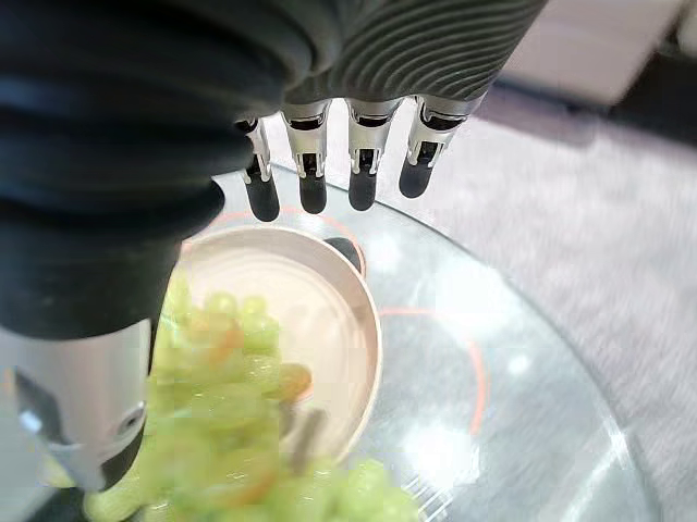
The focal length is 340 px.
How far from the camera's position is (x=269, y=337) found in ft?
0.777

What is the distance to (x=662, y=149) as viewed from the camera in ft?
3.187

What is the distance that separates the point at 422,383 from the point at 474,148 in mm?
928

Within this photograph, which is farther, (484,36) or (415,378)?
(415,378)

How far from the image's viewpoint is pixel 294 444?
18.7cm

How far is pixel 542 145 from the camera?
0.986m

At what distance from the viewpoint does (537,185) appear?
35.48 inches

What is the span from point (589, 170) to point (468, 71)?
1.095 m

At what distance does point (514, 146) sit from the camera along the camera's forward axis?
0.985 metres

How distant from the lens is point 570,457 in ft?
0.679

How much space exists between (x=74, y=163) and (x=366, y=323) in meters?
0.205

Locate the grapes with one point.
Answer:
(241, 434)

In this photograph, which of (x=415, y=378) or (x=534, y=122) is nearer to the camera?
(x=415, y=378)

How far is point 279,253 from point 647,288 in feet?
2.822

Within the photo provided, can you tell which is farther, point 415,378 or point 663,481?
point 663,481

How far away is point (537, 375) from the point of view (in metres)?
0.234

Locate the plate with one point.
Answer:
[333,314]

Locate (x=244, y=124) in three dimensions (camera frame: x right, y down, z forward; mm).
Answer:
(-21, -37, 84)

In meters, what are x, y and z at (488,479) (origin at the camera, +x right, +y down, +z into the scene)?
(0.090, 0.117, 0.201)
